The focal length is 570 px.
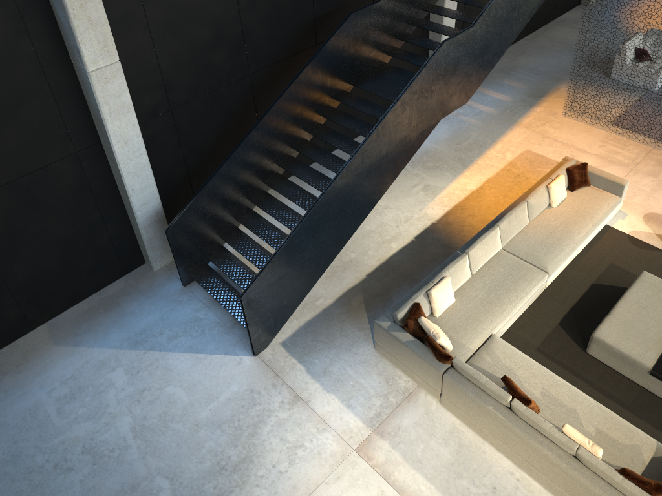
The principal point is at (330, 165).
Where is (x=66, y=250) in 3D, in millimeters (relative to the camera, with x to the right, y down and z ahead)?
(-3621, 1164, 7759)

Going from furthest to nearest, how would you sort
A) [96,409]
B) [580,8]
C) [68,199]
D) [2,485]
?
[580,8] → [68,199] → [96,409] → [2,485]

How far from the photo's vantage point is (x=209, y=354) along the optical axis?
7.36 m

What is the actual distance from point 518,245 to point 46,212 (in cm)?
639

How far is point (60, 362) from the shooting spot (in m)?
7.43

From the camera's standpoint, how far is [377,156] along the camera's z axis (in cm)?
744

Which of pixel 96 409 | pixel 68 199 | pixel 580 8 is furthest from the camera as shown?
pixel 580 8

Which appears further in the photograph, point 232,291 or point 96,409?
point 232,291

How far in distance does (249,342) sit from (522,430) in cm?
351

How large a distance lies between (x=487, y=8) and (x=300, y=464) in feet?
20.4

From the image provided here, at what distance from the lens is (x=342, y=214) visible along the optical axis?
7.39m

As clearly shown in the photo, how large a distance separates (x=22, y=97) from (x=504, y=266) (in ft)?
21.1

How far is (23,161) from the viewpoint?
22.6 ft

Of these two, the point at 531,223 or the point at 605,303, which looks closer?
the point at 605,303

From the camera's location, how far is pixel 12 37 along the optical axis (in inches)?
247

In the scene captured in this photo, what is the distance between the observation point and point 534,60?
13.5m

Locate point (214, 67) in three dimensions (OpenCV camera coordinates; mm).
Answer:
(-1695, -1429, 8287)

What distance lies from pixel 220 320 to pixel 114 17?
13.8 feet

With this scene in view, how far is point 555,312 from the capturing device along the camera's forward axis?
24.7 feet

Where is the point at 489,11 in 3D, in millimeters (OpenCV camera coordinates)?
(2228, -2154, 7965)

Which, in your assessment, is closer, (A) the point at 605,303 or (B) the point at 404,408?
(B) the point at 404,408

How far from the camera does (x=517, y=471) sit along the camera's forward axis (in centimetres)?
592

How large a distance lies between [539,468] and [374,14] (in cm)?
646
